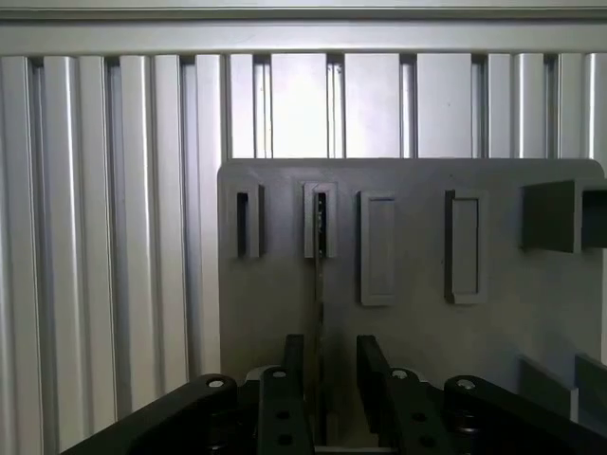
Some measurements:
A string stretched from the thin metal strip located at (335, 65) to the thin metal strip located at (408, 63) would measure 1.6 in.
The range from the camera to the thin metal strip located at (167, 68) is 7.8 in.
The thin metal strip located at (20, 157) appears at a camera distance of 7.8 in.
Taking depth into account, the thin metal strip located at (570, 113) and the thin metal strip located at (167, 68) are 8.8 in apart.
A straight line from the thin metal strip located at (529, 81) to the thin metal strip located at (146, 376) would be 10.5 in long.
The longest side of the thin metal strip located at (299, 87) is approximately 2.2 in.
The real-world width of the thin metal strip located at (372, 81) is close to 1.2 in.
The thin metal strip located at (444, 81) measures 1.2 in across.
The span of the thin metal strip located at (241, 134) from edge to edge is 0.5 in.
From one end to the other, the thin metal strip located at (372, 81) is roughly 2.2 in.
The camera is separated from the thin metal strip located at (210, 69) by 7.9 in.
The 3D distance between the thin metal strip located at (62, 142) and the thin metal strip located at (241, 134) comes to 3.8 in.
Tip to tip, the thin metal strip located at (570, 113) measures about 2.2 in.
